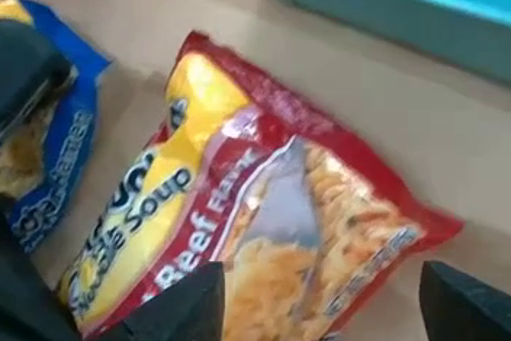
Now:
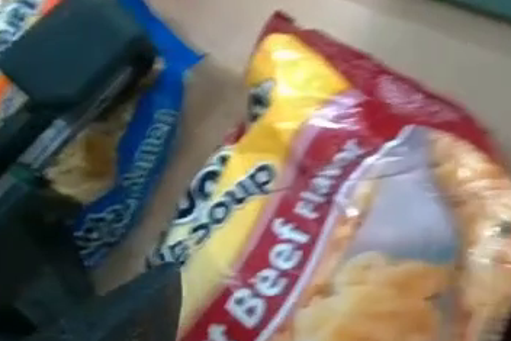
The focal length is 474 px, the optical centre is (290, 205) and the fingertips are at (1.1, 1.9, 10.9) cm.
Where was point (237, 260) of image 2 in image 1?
[164, 244]
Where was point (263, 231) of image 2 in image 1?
[184, 222]
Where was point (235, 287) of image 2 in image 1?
[162, 265]
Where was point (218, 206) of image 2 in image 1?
[148, 201]
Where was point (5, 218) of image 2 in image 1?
out of view
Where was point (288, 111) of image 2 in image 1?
[201, 124]
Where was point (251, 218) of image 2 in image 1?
[175, 212]
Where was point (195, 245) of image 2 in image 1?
[130, 232]
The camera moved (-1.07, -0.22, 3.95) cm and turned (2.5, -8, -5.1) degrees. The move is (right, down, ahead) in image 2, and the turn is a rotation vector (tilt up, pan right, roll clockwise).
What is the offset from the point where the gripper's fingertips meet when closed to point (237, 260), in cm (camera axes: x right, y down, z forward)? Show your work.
Match in image 1: (164, 244)
Lens distortion: small
Corrected for the turn = (164, 244) rotated by (-2.5, 8, 5.1) degrees = (229, 255)
Disparity in x = 229 - 237 = -8 px, too small to triangulate
Estimated depth ≈ 11.0 cm
Right of the camera = (x - centre x) · depth / focal length = (237 - 290) · 11.0 / 474 = -1.2 cm
Down from the camera = (y - centre y) · depth / focal length = (260 - 205) · 11.0 / 474 = 1.3 cm
Offset = (right, down, depth) - fingertips = (-1.2, 1.3, 11.0) - (1.1, 1.9, 10.9) = (-2.3, -0.6, 0.1) cm
If I closed now, would that point be between the fingertips? maybe
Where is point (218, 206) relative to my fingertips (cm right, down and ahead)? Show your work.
Match in image 1: (148, 201)
Lens distortion: too large to triangulate
Estimated depth ≈ 11.9 cm
Right of the camera = (x - centre x) · depth / focal length = (218 - 290) · 11.9 / 474 = -1.8 cm
Down from the camera = (y - centre y) · depth / focal length = (206 - 205) · 11.9 / 474 = 0.0 cm
Offset = (right, down, depth) - fingertips = (-1.8, 0.0, 11.9) - (1.1, 1.9, 10.9) = (-2.9, -1.9, 1.0) cm
If I closed now, would that point be between the fingertips? no
